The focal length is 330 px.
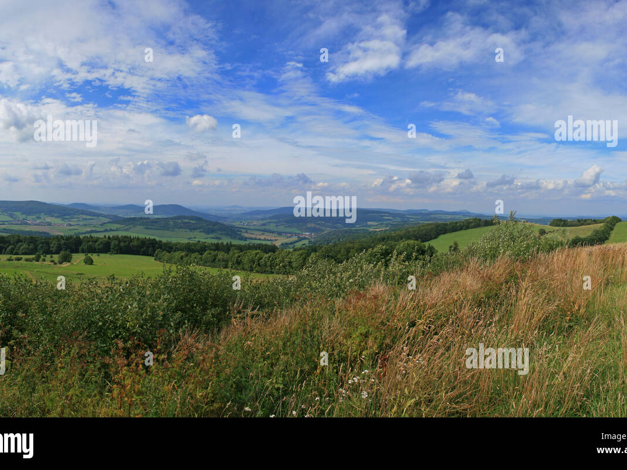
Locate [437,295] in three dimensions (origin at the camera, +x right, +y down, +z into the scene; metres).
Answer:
(2.09, 1.01, 5.47)

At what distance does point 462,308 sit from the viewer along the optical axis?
17.2 ft

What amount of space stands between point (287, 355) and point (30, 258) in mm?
27046

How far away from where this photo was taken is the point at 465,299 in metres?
5.62

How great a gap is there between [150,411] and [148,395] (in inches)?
8.4

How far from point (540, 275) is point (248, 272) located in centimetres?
739

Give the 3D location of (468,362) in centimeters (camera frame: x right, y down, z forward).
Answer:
(177, 146, 370)

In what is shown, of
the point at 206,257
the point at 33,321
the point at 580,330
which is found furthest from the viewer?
the point at 206,257

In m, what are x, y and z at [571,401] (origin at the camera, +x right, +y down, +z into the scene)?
(2.45, 1.59, 3.06)

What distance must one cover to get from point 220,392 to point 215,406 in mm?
167

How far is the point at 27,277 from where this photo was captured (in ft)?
28.3

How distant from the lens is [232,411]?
319 cm

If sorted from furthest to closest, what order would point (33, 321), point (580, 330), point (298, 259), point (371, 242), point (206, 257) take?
1. point (371, 242)
2. point (298, 259)
3. point (206, 257)
4. point (33, 321)
5. point (580, 330)

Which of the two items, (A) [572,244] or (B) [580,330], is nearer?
(B) [580,330]

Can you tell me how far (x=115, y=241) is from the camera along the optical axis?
105ft

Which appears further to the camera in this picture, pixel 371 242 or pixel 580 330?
pixel 371 242

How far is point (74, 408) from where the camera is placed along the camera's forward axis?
354cm

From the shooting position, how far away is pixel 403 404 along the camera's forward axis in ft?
10.3

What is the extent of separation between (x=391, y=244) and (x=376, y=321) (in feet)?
85.2

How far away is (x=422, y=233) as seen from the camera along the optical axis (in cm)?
6041

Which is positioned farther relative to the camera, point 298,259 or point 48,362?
point 298,259

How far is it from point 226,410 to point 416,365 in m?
1.98

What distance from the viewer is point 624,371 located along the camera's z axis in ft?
11.9
